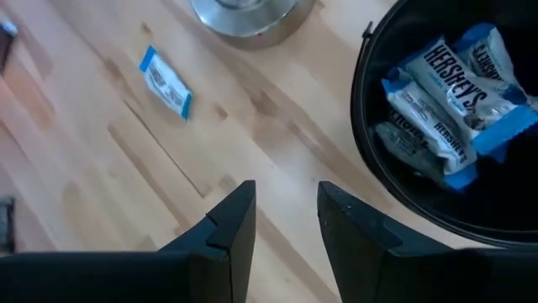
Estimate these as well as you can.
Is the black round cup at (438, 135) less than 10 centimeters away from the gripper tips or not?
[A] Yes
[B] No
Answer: [B]
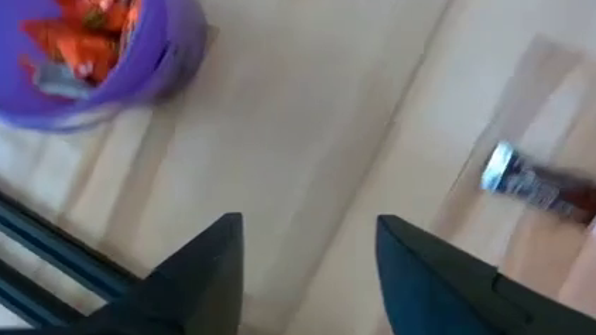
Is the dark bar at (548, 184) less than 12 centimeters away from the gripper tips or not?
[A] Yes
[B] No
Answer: [B]
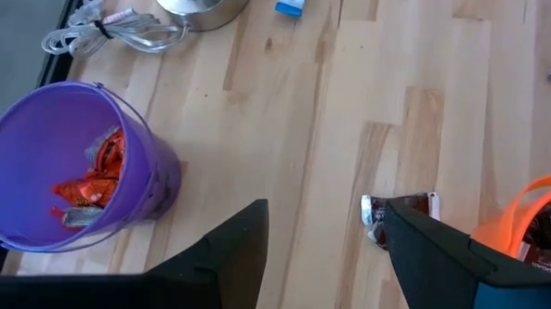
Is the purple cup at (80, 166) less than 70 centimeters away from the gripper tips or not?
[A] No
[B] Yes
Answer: [B]
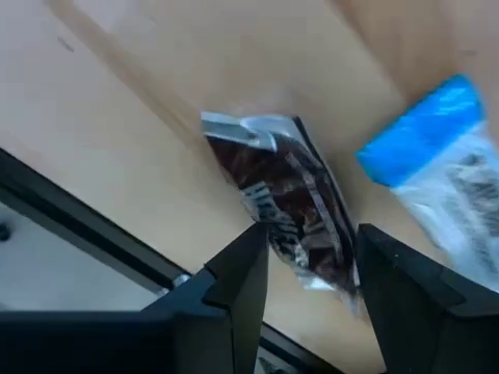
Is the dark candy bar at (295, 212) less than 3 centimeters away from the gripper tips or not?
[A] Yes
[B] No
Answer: [A]
